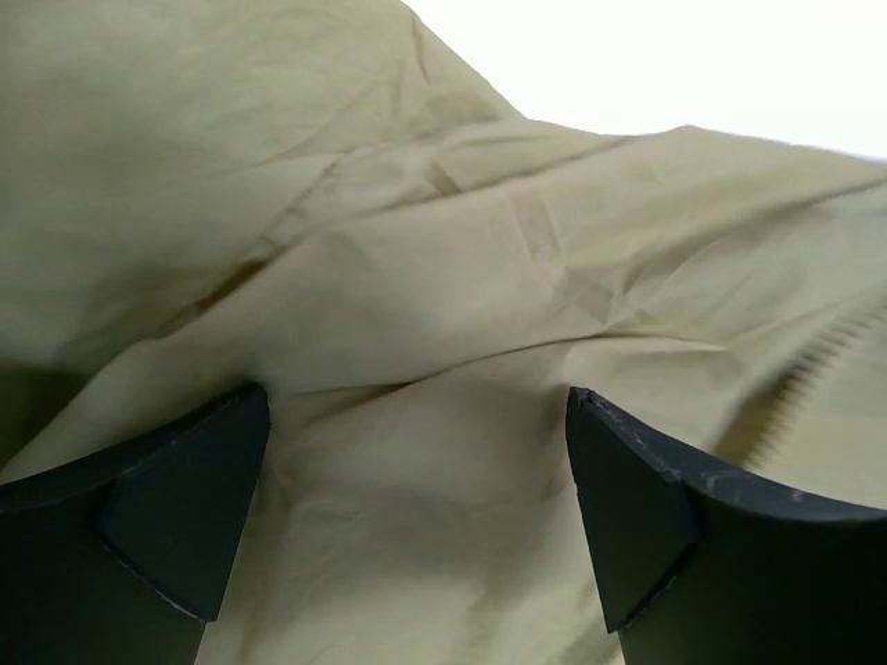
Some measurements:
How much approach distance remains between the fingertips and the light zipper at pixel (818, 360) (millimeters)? 27 mm
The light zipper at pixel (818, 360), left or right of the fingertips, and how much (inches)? right 5.2 in
